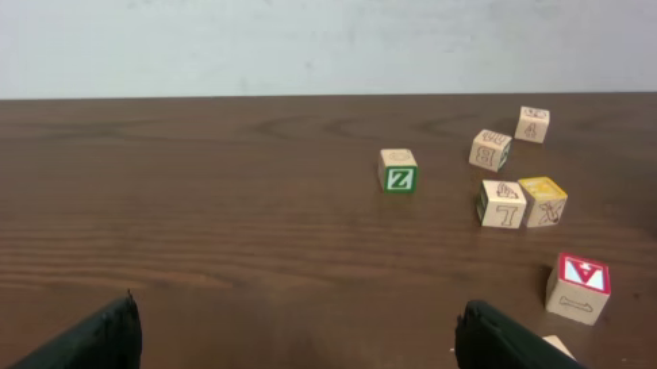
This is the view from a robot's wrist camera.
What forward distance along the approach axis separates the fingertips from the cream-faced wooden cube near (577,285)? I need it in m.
approx. 0.146 metres
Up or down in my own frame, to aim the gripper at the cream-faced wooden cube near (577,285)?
down
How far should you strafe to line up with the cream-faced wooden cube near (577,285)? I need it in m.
right 0.178 metres
